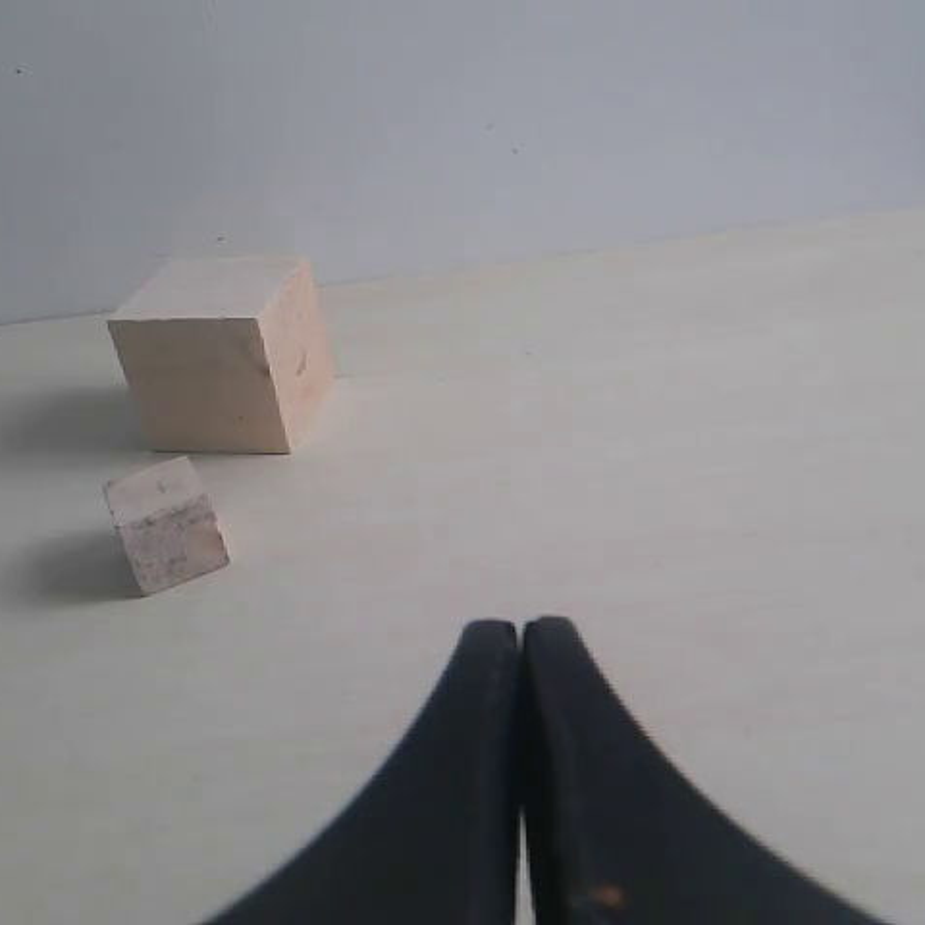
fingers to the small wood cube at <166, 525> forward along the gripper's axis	25 cm
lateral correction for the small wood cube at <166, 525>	left
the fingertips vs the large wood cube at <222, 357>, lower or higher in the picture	lower
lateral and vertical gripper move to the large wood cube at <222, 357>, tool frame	left 13 cm / down 6 cm
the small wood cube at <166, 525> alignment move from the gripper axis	left 14 cm / down 10 cm
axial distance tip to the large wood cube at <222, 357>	34 cm
